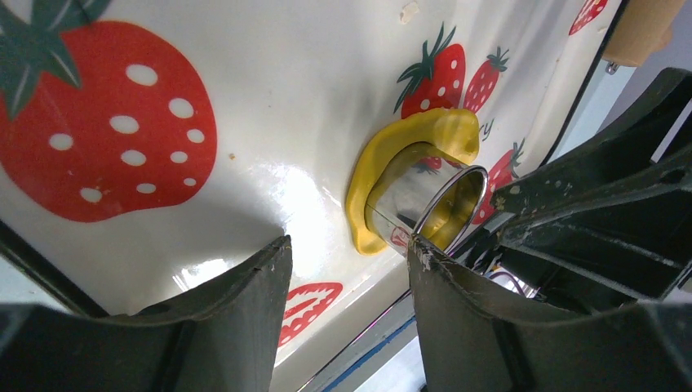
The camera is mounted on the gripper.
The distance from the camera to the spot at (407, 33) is 136 mm.
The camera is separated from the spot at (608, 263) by 189 mm.
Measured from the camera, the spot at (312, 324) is 216 mm away.
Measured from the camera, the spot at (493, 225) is 409 mm away.
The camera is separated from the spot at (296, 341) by 213 mm.
